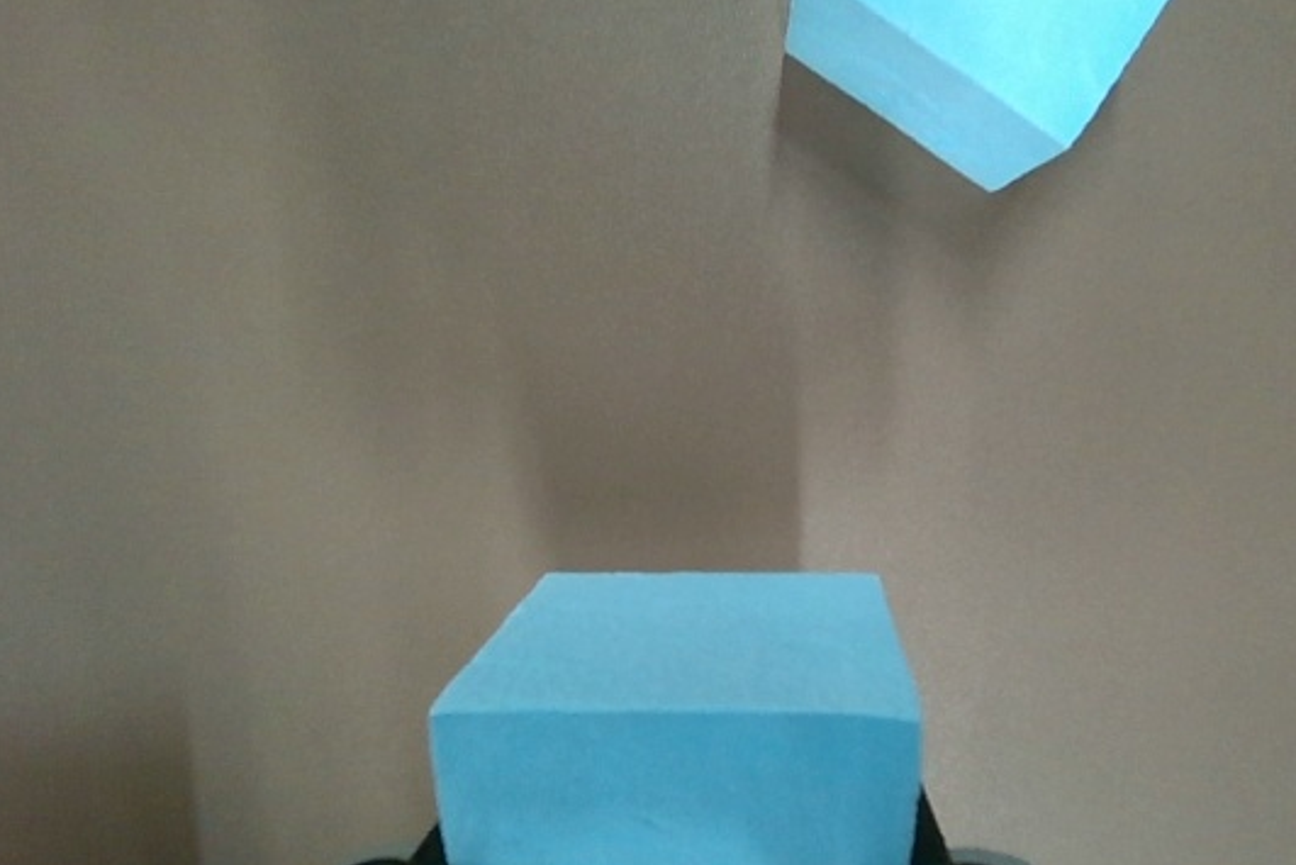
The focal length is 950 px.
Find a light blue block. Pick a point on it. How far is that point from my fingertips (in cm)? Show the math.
Where the fingertips would meet: at (698, 830), depth: about 16.4 cm
Light blue block: at (678, 756), depth: about 11.4 cm
Ahead = object depth - fingertip depth = 11.4 - 16.4 = -5.0 cm
Right of the fingertips: about 0.1 cm
Down from the fingertips: about -2.8 cm
Total distance = sqrt(ahead^2 + right^2 + down^2) = sqrt((-5.0)^2 + 0.1^2 + (-2.8)^2) = 5.7 cm
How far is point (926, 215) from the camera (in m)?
0.230
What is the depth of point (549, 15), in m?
0.223
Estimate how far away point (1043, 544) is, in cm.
24.3
